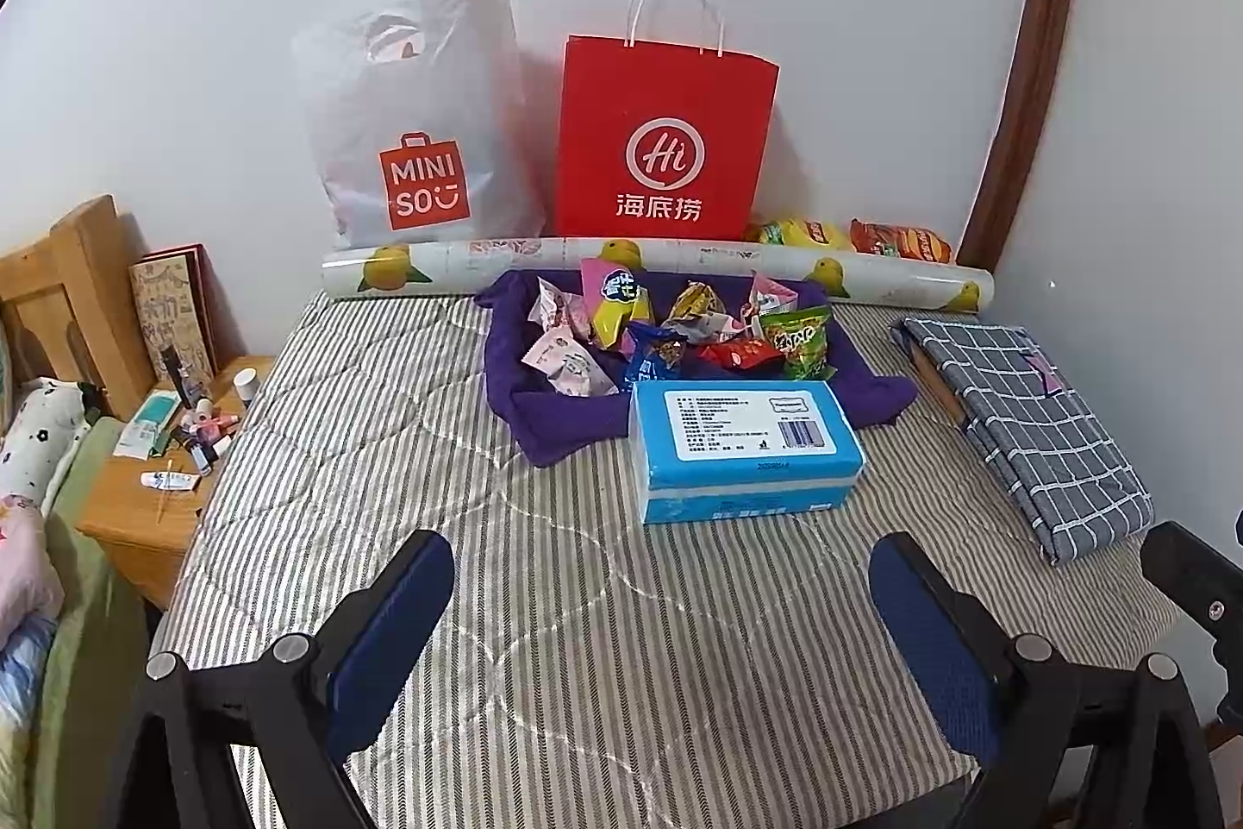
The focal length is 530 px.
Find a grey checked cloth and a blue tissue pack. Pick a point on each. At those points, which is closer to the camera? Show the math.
Grey checked cloth: at (1037, 433), depth ≈ 44.7 cm
Blue tissue pack: at (715, 449), depth ≈ 33.7 cm
Comparison: 33.7 < 44.7
Closer to the camera: blue tissue pack
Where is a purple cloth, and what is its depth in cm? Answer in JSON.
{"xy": [552, 425], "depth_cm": 38.2}
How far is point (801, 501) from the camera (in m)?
0.37
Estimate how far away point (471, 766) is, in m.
0.21
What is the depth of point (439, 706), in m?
0.23
